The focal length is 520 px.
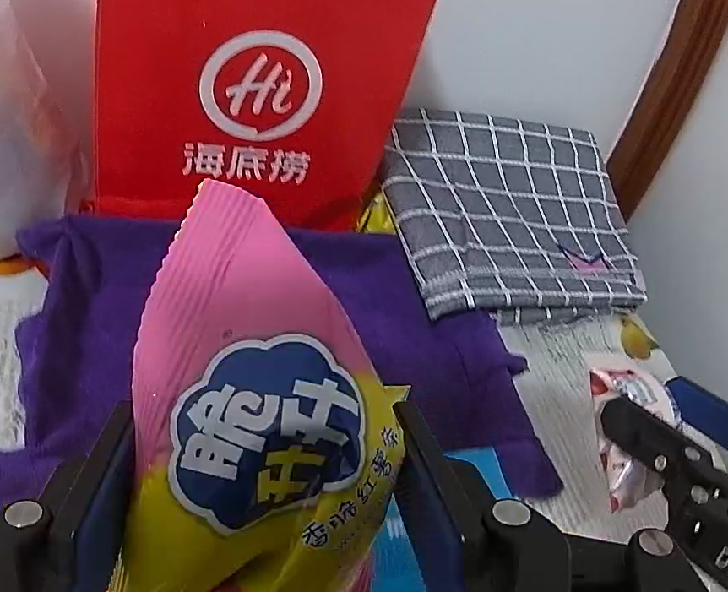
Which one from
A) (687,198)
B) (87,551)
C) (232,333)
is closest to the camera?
(87,551)

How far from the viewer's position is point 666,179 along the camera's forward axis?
65.1cm

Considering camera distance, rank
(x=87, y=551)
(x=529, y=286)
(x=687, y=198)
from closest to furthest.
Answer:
(x=87, y=551) < (x=529, y=286) < (x=687, y=198)

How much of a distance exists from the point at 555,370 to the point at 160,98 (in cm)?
40.0

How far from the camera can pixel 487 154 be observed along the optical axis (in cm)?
53.2

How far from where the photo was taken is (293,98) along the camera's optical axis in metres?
0.335

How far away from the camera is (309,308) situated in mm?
97

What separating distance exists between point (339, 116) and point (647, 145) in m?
0.529

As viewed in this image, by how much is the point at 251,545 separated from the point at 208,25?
29.4 centimetres

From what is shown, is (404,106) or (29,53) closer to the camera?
(29,53)

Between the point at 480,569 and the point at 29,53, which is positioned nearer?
the point at 480,569

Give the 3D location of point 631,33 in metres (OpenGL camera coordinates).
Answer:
(0.364, 0.327, -0.547)

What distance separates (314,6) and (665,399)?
0.964 ft

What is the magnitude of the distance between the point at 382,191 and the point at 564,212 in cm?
23.6

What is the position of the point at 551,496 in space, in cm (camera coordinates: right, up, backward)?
(14.7, -14.9, -35.5)

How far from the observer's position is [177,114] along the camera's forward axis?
317 mm

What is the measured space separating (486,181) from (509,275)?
0.412 ft

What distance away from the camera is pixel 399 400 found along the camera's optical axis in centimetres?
10.6

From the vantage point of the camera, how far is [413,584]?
226 millimetres

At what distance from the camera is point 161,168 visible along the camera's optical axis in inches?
13.56

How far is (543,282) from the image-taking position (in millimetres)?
461

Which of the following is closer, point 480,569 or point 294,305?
point 480,569

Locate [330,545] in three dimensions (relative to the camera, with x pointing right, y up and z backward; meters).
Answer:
(-0.004, -0.043, -0.083)
